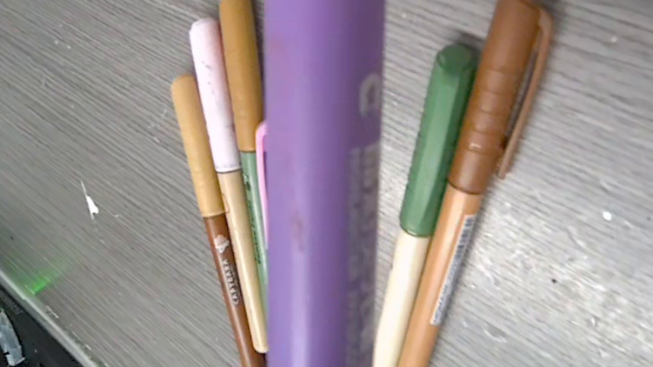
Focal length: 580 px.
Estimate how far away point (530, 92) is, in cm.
17.1
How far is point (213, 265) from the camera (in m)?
0.288
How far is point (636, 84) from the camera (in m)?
0.160
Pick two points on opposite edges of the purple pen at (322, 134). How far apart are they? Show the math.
Real size ≈ 1.3 cm
Opposite edges: (269, 134), (380, 134)
Size in pixels = 380 - 269 = 111 px
